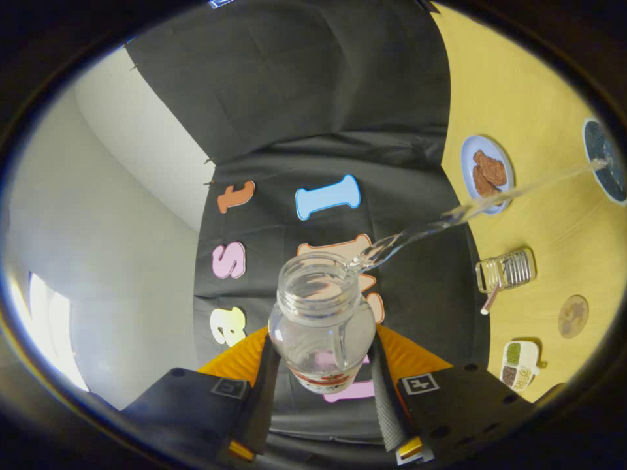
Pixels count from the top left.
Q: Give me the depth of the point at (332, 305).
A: Close to 9.3 centimetres.
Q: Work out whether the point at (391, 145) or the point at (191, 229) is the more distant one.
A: That would be the point at (191, 229).
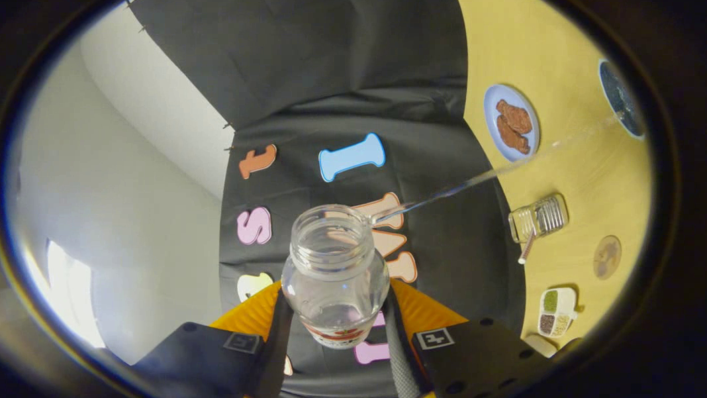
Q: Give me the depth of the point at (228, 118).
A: Close to 99.0 centimetres.
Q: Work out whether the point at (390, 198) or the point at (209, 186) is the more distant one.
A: That would be the point at (209, 186).
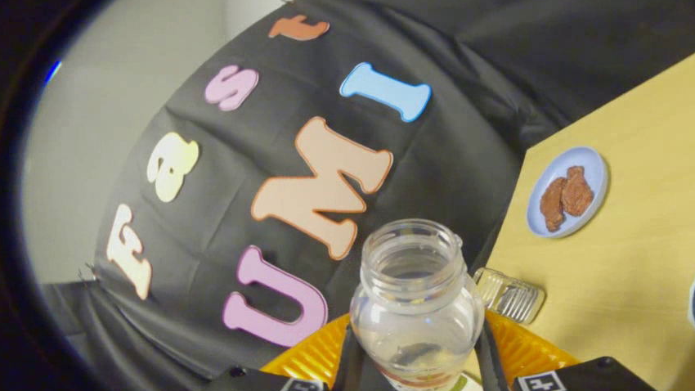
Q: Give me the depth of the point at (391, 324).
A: Close to 9.7 centimetres.
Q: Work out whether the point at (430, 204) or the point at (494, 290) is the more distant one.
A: That would be the point at (430, 204).
